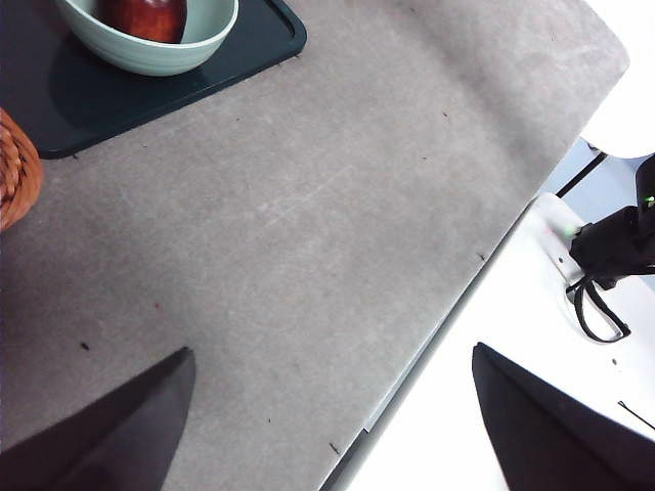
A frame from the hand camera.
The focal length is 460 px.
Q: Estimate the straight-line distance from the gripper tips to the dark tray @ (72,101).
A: about 28.4 centimetres
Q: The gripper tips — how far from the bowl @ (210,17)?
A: about 31.6 centimetres
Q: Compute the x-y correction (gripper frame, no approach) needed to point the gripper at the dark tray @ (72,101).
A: 17.5 centimetres left, then 5.2 centimetres up
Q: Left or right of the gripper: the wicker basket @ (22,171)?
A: left
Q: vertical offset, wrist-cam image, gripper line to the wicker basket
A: 2.7 centimetres up
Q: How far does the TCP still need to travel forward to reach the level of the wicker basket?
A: about 11.3 centimetres
